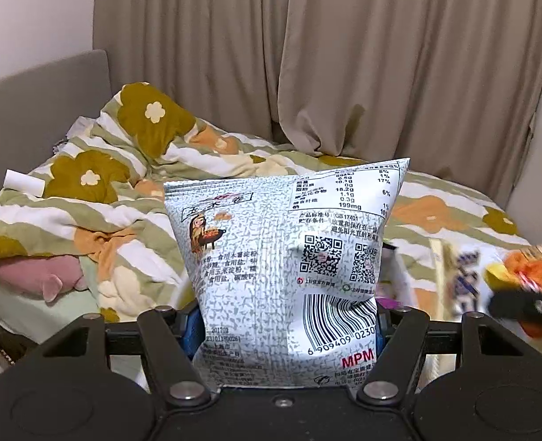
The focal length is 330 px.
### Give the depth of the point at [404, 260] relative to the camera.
85.7 centimetres

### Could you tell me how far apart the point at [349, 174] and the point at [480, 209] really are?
131.6 centimetres

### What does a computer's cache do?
A cache keeps copies of recently or often used data close at hand so it can be reached faster.

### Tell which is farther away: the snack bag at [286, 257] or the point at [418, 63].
the point at [418, 63]

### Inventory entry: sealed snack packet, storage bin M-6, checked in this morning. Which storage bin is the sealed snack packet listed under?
Bin M-6.

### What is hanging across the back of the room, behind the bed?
Those are long greyish-brown curtains.

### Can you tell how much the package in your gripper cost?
No, I can't tell its price.

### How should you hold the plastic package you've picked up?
I should grip it gently but securely, so the thin wrapper doesn't tear and the contents aren't crushed.

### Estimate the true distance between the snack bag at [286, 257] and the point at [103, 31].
168.8 centimetres

